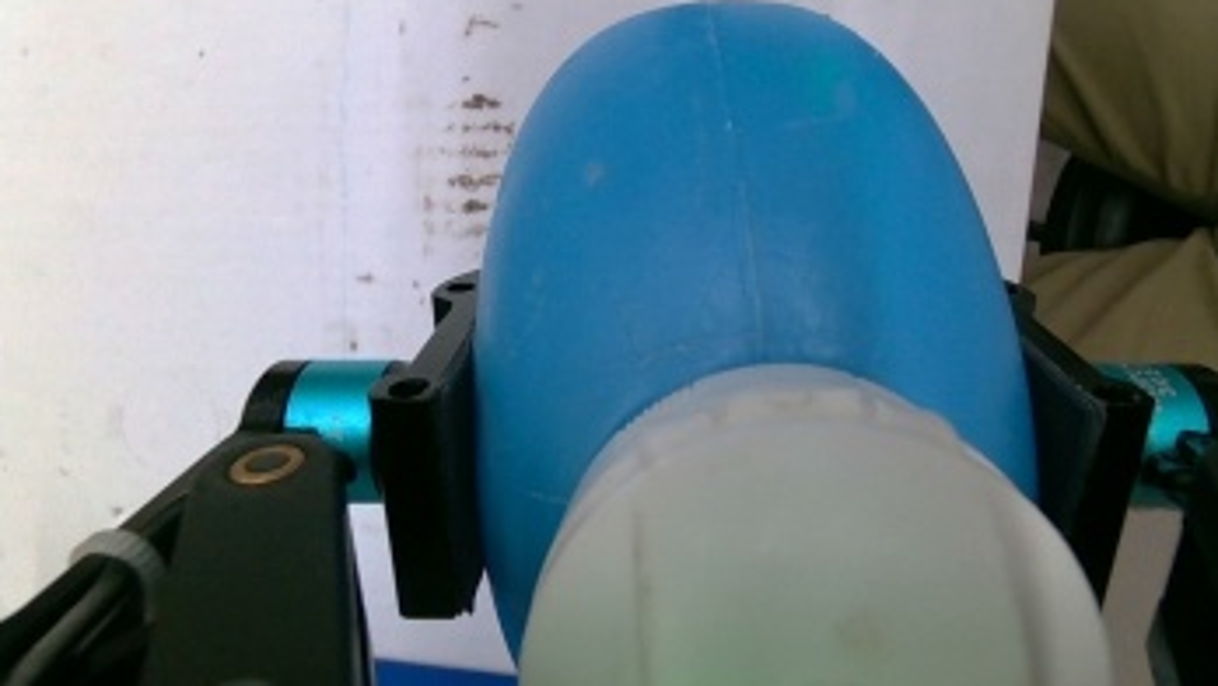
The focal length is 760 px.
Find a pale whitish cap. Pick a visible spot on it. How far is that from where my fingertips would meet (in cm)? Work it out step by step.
Where the fingertips would meet: pixel (723, 354), depth ≈ 11.4 cm
Pale whitish cap: pixel (810, 572), depth ≈ 5.4 cm
Ahead = object depth − fingertip depth = 5.4 − 11.4 = -6.0 cm
Right of the fingertips ≈ 0.1 cm
Down from the fingertips ≈ 1.2 cm
Total distance = √(ahead² + right² + down²) = √((-6.0)² + 0.1² + 1.2²) = 6.1 cm
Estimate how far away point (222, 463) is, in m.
0.073
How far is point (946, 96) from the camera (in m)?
0.319
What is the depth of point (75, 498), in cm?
36.8
